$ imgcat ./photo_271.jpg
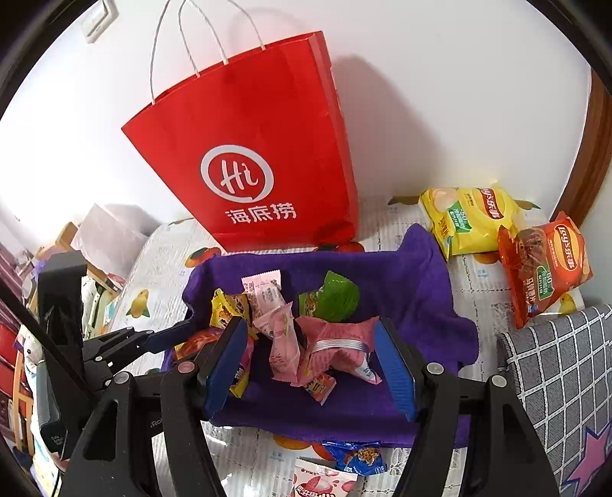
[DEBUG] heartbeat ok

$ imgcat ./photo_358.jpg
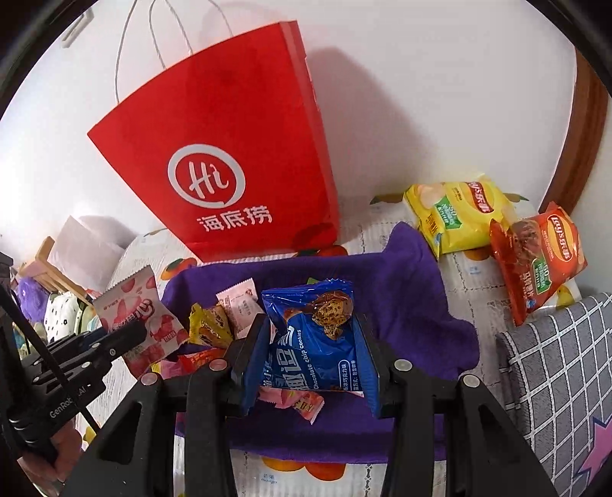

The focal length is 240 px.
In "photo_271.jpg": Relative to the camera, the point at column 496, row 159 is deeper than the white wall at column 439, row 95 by 1.9 inches.
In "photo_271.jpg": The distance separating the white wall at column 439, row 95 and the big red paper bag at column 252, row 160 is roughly 10.2 inches.
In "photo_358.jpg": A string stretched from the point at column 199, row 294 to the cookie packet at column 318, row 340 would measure 9.6 inches.
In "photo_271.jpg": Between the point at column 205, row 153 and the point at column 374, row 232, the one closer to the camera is the point at column 205, row 153.
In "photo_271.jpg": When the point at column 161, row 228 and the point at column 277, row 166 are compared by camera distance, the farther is the point at column 161, row 228.
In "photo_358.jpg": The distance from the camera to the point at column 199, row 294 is 11.6 inches.
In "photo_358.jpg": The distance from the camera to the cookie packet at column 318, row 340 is 4.1 inches.
